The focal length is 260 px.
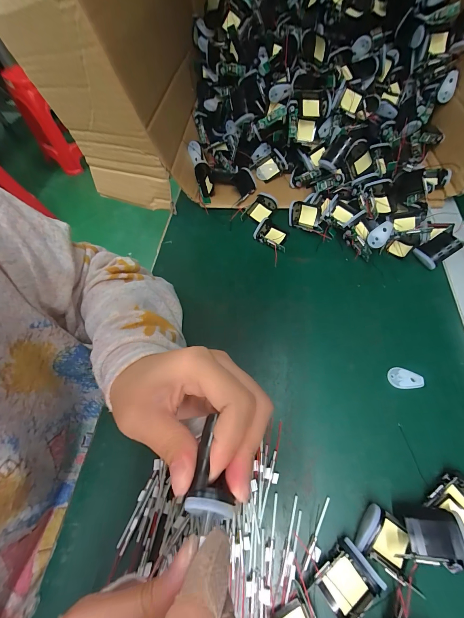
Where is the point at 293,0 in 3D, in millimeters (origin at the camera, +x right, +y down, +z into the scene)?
(102, -487, 417)

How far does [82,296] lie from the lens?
0.915ft

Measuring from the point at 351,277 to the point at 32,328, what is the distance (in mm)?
349

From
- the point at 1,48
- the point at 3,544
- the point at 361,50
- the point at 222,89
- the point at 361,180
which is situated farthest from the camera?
the point at 1,48

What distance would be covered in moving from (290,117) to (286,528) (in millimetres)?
502

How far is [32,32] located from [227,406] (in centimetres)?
45.3

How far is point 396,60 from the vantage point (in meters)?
0.394

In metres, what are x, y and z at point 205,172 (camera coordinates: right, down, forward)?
(-0.037, -0.212, 0.416)

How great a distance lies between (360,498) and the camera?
0.215 m

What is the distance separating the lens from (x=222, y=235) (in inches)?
15.92

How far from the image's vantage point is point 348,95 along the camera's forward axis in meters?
0.370

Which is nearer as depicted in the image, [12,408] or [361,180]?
[12,408]

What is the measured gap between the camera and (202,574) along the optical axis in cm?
9.0

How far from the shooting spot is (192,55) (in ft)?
1.646

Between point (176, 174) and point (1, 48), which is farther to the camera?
point (1, 48)

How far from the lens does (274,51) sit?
41.4cm

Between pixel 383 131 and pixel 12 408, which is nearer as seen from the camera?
pixel 12 408

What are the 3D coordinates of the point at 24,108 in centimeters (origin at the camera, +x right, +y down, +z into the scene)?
(-118.9, -116.1, 164.9)

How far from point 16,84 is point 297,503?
7.383ft

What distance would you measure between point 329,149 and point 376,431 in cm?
36.8

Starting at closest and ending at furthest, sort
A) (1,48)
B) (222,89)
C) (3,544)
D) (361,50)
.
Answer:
(3,544) → (361,50) → (222,89) → (1,48)

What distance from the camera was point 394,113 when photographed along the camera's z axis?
0.403m

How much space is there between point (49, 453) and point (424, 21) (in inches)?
28.06
